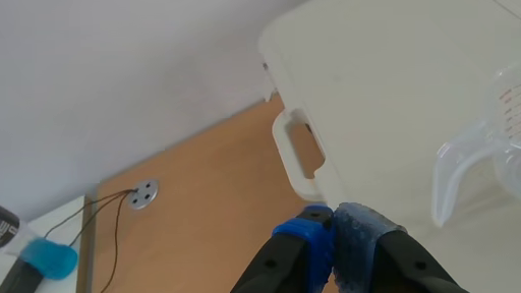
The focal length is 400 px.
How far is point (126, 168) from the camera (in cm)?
89.2
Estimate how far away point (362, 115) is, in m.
0.43
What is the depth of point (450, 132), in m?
0.38
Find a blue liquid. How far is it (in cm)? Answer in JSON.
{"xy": [54, 259], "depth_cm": 73.9}
